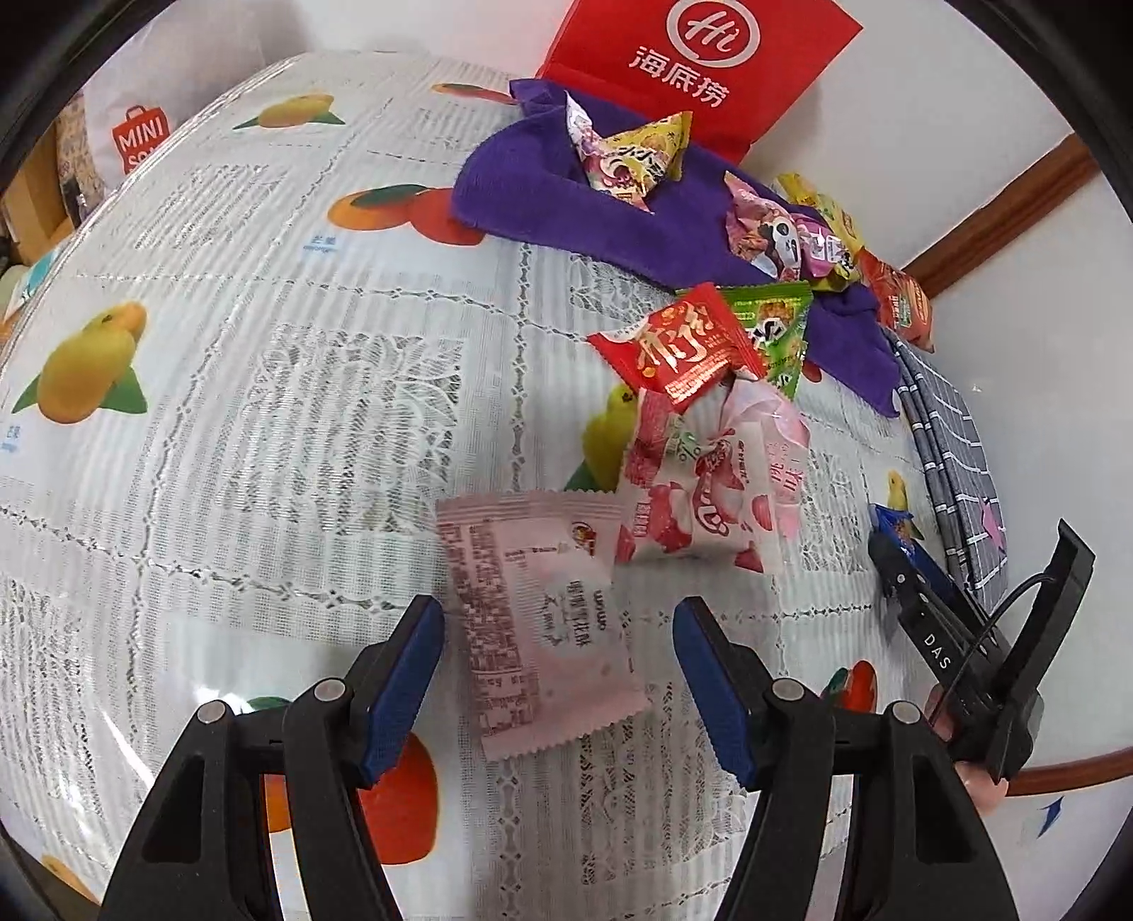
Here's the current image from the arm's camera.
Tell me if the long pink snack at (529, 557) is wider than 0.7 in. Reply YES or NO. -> YES.
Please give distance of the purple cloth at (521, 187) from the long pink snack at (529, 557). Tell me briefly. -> 6.7 in or so.
